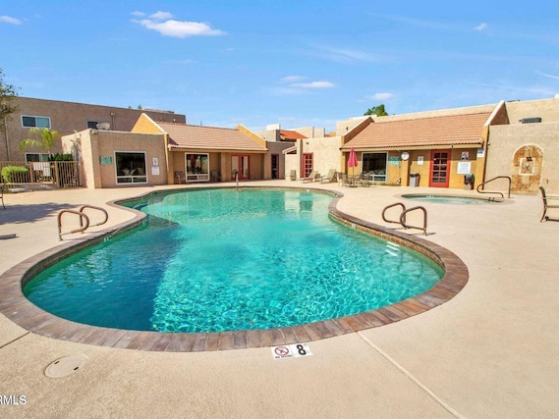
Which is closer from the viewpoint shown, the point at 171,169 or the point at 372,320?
the point at 372,320

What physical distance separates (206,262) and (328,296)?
9.68 ft

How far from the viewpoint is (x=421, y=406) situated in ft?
7.79

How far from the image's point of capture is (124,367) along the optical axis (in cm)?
280

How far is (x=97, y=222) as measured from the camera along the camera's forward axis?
9740mm

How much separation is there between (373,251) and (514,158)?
1398 centimetres

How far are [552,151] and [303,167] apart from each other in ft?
51.7

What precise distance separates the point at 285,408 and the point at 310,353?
30.3 inches

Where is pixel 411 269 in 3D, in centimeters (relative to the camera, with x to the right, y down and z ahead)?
(265, 121, 668)

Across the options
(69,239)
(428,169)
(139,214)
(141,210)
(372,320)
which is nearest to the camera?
(372,320)

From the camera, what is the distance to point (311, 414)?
90.0 inches

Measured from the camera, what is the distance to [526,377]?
2.73m

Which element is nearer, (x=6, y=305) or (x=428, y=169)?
(x=6, y=305)

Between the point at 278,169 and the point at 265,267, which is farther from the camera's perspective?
the point at 278,169

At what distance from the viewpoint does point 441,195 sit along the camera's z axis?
16.6 metres

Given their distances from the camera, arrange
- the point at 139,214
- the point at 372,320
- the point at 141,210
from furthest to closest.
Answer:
the point at 141,210 → the point at 139,214 → the point at 372,320

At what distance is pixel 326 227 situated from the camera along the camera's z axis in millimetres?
10683

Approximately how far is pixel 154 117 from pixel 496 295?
113 feet

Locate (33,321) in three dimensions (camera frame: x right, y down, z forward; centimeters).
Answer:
(-277, 126, 361)

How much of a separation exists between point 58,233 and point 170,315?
4.69 meters

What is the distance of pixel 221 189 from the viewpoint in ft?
70.7

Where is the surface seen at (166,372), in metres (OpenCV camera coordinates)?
(-0.96, 1.38, 2.74)

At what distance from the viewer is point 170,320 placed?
15.9ft
